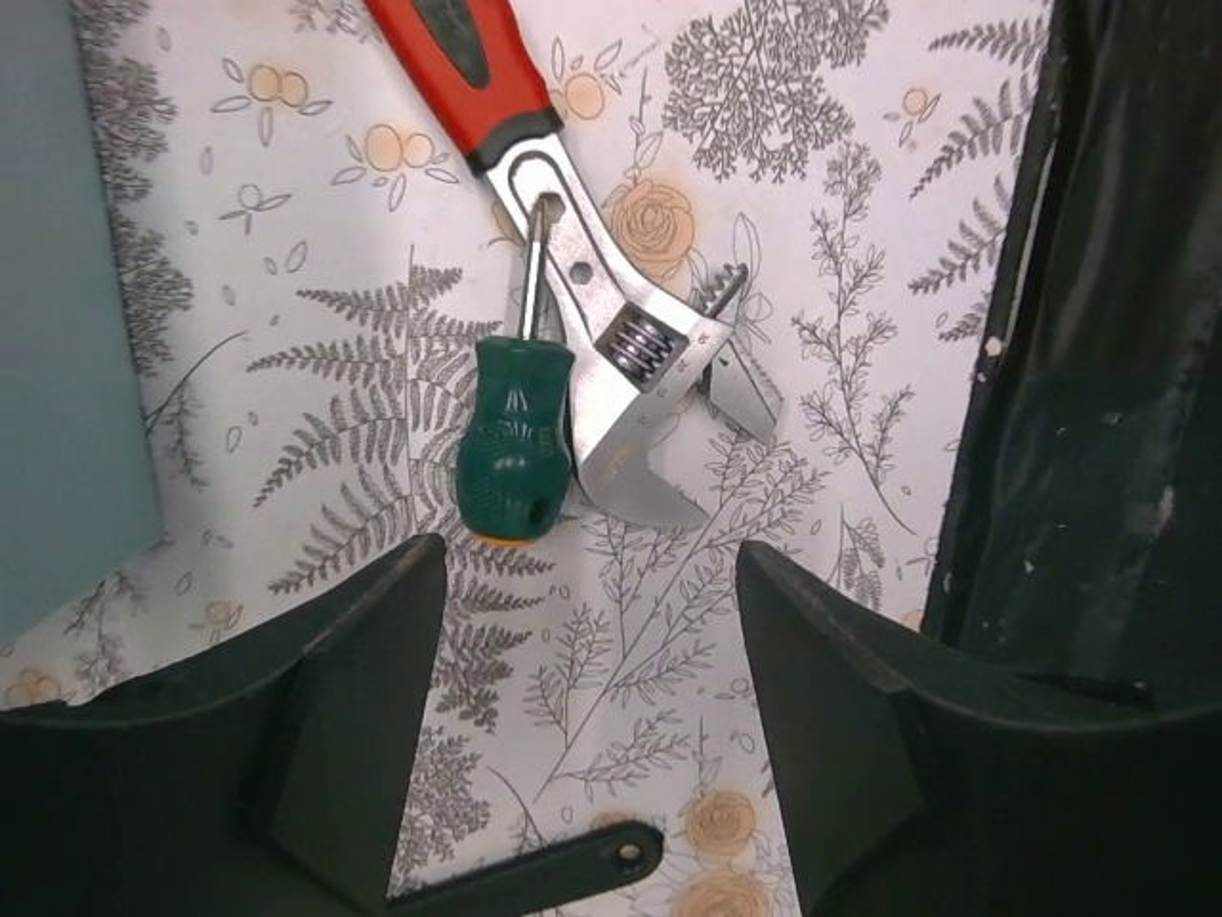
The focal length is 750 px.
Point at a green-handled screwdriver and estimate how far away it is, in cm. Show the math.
Pixel: (514, 449)
Endpoints: (479, 369), (570, 372)
Size in the image = √((570 - 479)² + (372 - 369)²) = 91 px
True size ≈ 2.6 cm
Distance = focal length · true size / size in the image = 750 · 2.6 / 91 = 21.4 cm
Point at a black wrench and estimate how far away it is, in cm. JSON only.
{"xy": [537, 875], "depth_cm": 27.0}
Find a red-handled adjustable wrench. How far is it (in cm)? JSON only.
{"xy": [608, 333], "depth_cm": 22.5}
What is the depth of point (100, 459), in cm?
20.4
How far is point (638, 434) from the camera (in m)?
0.228
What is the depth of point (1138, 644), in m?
0.277
